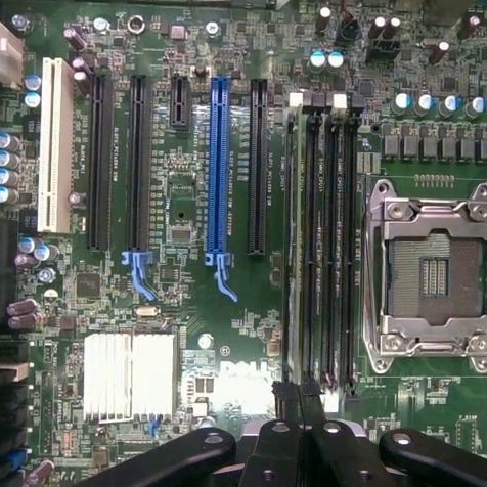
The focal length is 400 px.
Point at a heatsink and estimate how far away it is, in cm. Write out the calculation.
Location: (131, 375)
Opposite edges: (84, 378), (174, 378)
Span in pixels = 174 - 84 = 90 px
Real span ≈ 4.4 cm
Distance = focal length · real span / span in pixels = 400 · 4.4 / 90 = 19.6 cm
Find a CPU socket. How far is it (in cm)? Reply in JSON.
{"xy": [433, 273], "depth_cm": 21.6}
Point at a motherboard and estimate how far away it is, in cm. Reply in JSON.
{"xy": [188, 215], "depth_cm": 21.3}
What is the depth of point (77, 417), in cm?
20.9
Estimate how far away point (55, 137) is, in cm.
19.8
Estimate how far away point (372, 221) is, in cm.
21.5
